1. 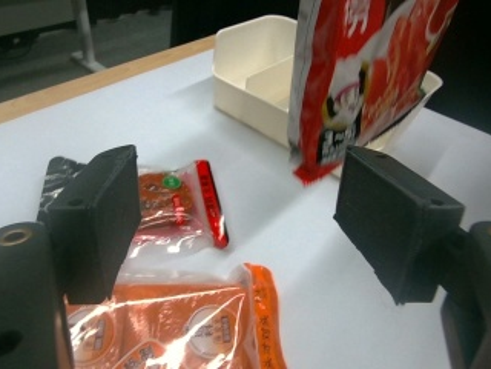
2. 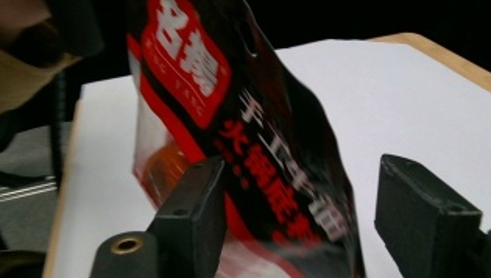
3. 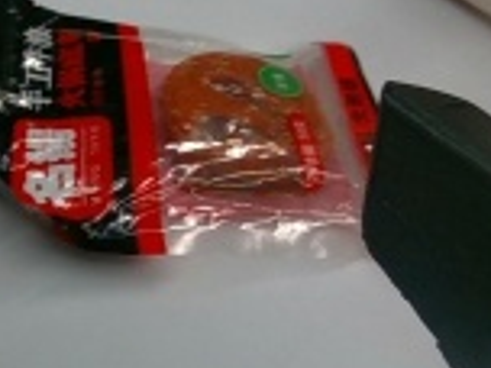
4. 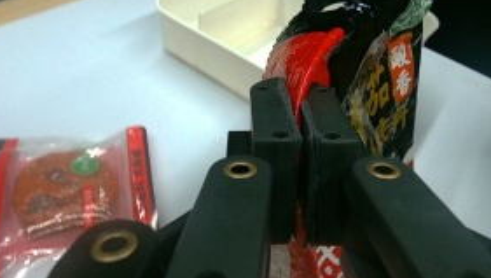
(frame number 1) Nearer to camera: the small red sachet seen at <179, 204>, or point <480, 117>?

small red sachet seen at <179, 204>

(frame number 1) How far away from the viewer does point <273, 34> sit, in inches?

18.3

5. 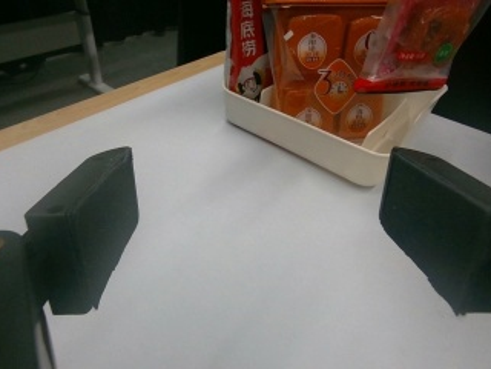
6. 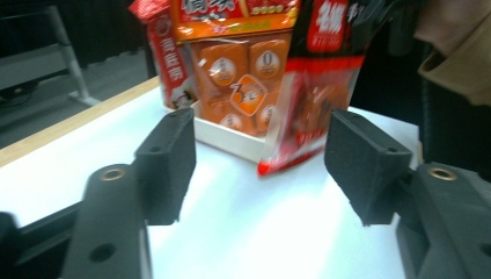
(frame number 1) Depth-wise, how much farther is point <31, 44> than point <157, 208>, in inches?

59.5

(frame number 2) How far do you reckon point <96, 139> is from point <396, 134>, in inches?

13.4

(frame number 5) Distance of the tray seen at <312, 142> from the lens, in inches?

14.4

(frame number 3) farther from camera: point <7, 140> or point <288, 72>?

point <288, 72>

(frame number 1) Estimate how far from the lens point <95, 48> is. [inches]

72.9

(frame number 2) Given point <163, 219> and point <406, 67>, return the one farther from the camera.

point <406, 67>

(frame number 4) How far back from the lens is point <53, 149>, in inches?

10.8

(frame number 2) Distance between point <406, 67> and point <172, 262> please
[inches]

19.6

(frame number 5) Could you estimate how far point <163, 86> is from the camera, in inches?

20.0

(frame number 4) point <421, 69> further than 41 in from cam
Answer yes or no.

no

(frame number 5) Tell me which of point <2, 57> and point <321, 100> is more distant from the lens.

point <2, 57>

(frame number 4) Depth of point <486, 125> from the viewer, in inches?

15.0

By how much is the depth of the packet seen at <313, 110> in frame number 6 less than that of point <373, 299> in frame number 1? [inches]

3.1

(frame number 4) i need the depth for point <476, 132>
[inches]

14.6

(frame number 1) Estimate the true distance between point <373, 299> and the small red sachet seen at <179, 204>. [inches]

7.0

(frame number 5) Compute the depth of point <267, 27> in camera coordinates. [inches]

13.5

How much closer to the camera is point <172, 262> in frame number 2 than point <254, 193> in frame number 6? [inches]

10.1

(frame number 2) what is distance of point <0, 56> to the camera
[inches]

9.5

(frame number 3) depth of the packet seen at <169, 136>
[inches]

9.0

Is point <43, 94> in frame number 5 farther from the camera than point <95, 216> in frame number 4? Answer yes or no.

yes

